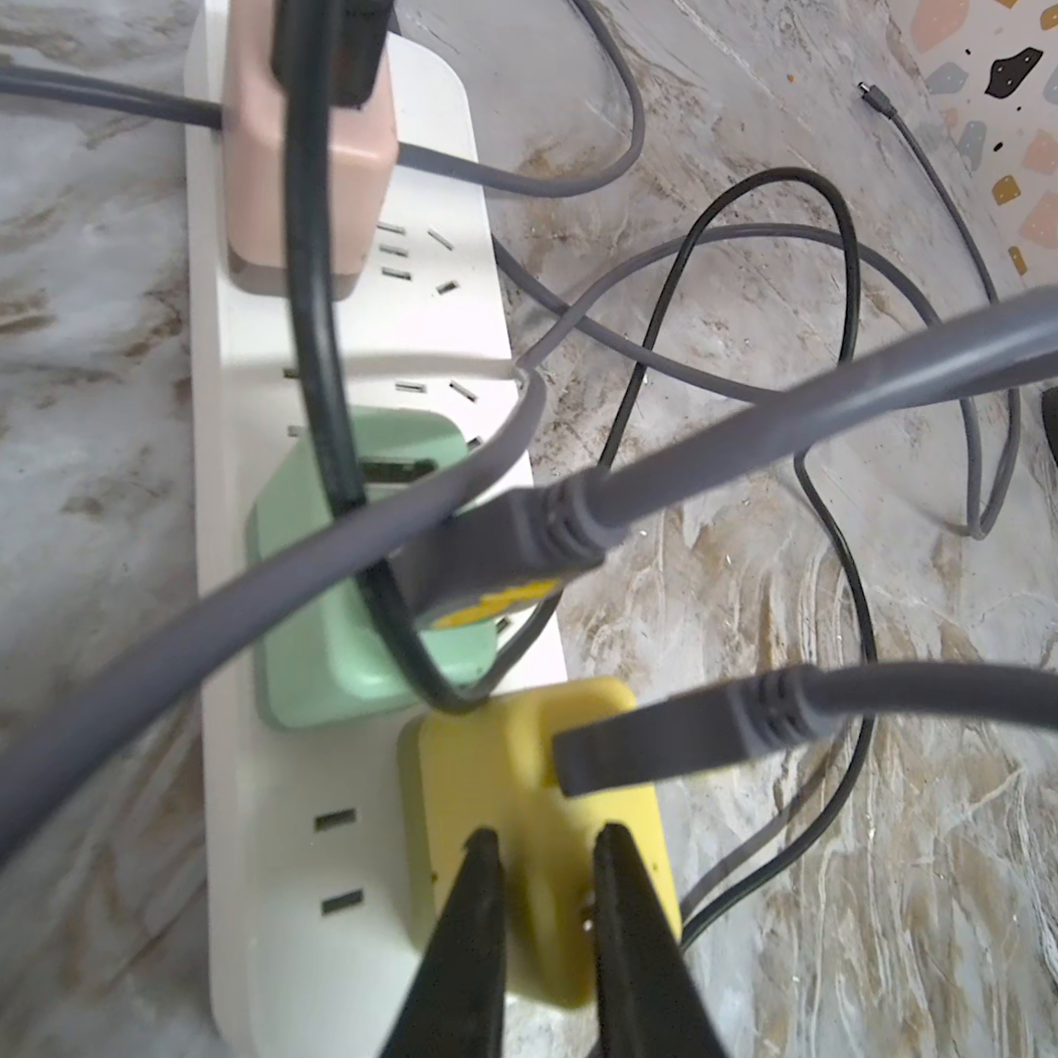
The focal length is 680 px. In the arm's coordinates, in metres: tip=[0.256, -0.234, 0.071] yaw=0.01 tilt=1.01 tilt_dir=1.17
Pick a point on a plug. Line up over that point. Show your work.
Plug: pixel (644, 742)
Going straight down, the gripper lands at: (545, 864)
Offset right in the image ≈ 0.000 m
Offset up in the image ≈ 0.014 m
Image right, in the arm's axes = (cos(yaw), sin(yaw)) = (cos(0.01), sin(0.01)) = (1.000, 0.010)
Image up, in the arm's axes = (-sin(yaw), cos(yaw)) = (-0.010, 1.000)
Move = offset right · image right + offset up · image up = 0.000 · (1.000, 0.010) + 0.014 · (-0.010, 1.000) = (0.000, 0.014) m
Target = tip + move = (0.256, -0.234) + (0.000, 0.014) = (0.256, -0.220) m
Distance to move = √(0.000² + 0.014²) = 0.014 m
Lined up before moving (within 0.02 m)? 0.014 < 0.02, so yes
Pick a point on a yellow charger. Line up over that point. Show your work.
Yellow charger: pixel (488, 772)
Going straight down, the gripper lands at: (545, 864)
Offset right in the image ≈ -0.006 m
Offset up in the image ≈ 0.011 m
Image right, in the arm's axes = (cos(yaw), sin(yaw)) = (cos(0.01), sin(0.01)) = (1.000, 0.010)
Image up, in the arm's axes = (-sin(yaw), cos(yaw)) = (-0.010, 1.000)
Move = offset right · image right + offset up · image up = -0.006 · (1.000, 0.010) + 0.011 · (-0.010, 1.000) = (-0.006, 0.011) m
Target = tip + move = (0.256, -0.234) + (-0.006, 0.011) = (0.250, -0.223) m
Distance to move = √((-0.006)² + 0.011²) = 0.013 m
Lined up before moving (within 0.02 m)? 0.013 < 0.02, so yes
